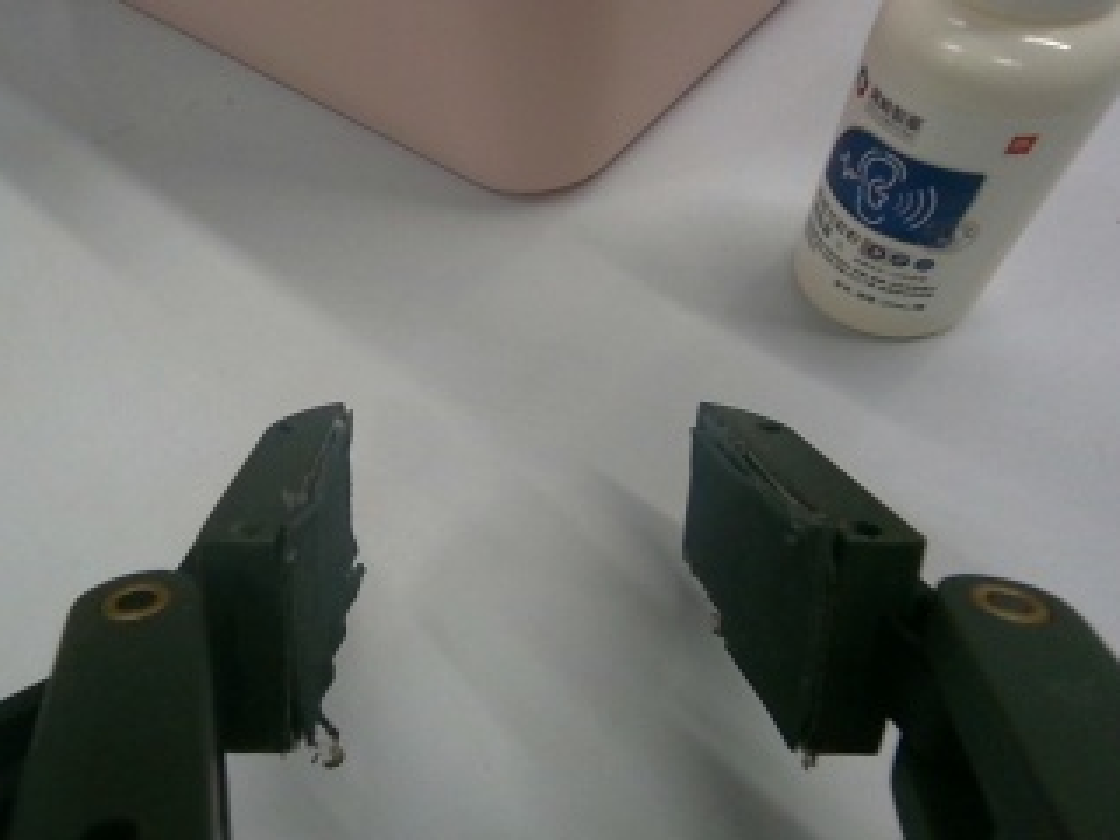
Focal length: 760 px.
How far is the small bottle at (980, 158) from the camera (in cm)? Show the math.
Real size ~ 2.9 cm
Edge pixels: (846, 113), (1054, 184)
Size in pixels = sqrt((1054 - 846)**2 + (184 - 113)**2) = 220 px
Distance from the camera = focal length * real size / size in pixels = 760 * 2.9 / 220 = 10.0 cm
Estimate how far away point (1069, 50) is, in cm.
8.8
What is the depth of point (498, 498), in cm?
12.6
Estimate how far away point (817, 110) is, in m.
0.16
